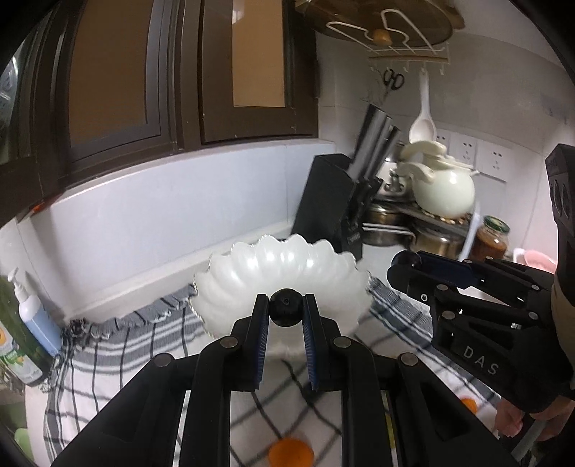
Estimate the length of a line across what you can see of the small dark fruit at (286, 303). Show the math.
True size ≈ 2.2 cm
Edge pixels: (286, 288), (286, 327)
Apparent size = 327 − 288 = 39 px
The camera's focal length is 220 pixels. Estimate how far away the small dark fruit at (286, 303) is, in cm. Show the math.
Distance = focal length × true size ÷ apparent size = 220 × 2.2 ÷ 39 = 12.4 cm
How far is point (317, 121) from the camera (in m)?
0.577
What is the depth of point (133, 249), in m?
0.334
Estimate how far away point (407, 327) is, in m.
0.310
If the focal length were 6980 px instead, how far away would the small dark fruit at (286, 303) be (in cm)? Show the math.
Distance = focal length × true size ÷ apparent size = 6980 × 2.2 ÷ 39 = 393.7 cm
